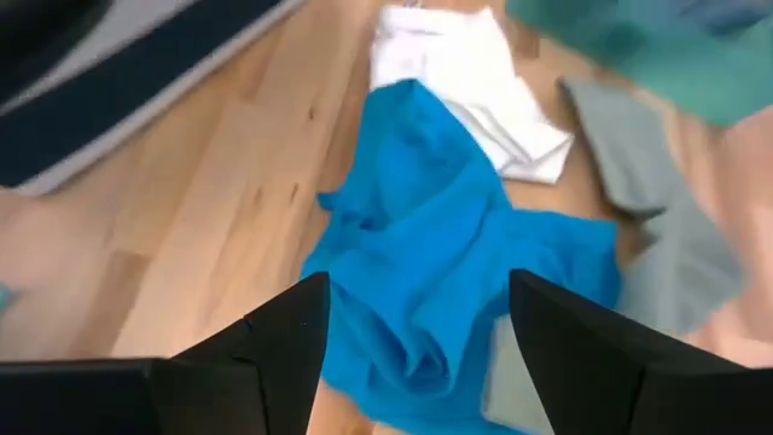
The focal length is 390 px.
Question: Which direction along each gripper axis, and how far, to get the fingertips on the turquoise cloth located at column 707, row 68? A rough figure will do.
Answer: 25 centimetres right, 7 centimetres up, 24 centimetres forward

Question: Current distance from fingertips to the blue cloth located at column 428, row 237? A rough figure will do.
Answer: About 13 centimetres

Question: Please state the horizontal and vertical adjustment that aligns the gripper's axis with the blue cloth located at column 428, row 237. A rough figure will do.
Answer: 1 centimetre right, 4 centimetres down

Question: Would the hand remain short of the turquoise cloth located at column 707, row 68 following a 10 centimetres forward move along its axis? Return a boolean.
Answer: True

